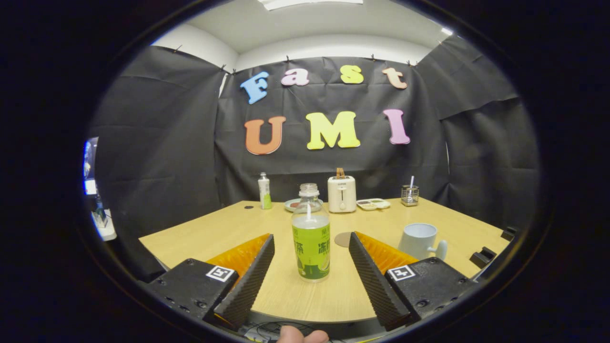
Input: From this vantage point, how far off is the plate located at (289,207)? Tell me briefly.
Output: 72.4 centimeters or so.
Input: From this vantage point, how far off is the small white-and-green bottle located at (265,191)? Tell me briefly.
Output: 76.5 centimeters or so.
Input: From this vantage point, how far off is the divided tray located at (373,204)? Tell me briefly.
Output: 69.0 centimeters or so.
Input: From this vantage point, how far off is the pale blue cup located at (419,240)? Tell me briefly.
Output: 19.2 centimeters or so.
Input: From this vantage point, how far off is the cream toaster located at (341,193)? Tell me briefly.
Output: 64.3 centimeters or so.
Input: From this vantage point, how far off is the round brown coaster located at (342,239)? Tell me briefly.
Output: 39.4 centimeters or so.
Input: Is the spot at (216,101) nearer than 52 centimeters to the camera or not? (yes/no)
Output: no
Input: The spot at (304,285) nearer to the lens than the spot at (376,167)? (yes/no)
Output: yes
